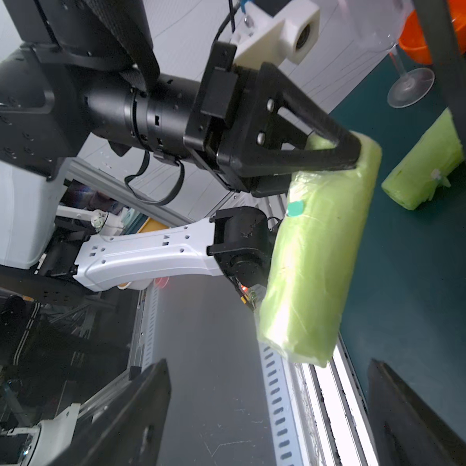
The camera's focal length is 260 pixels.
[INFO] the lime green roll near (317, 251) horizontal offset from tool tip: right by 0.034 m
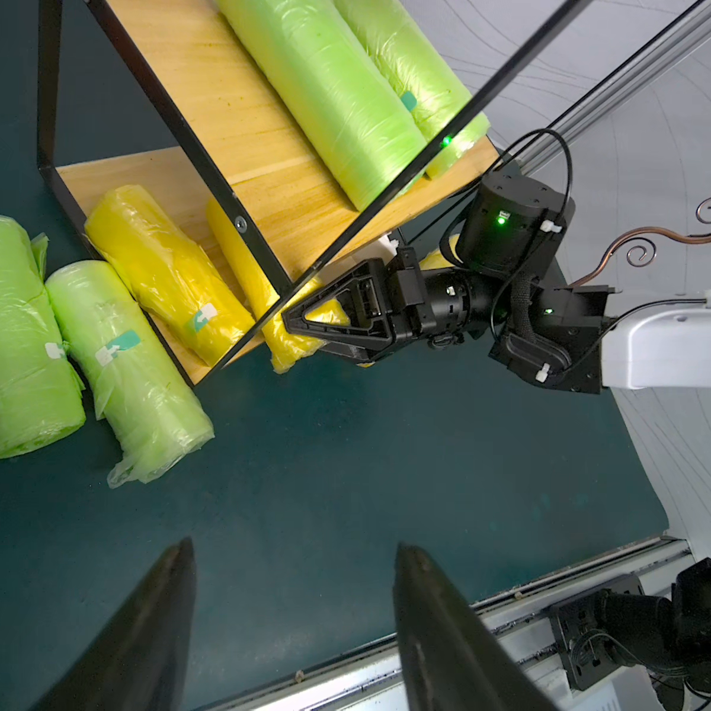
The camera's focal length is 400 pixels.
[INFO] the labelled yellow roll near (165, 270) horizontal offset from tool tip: left by 0.090 m
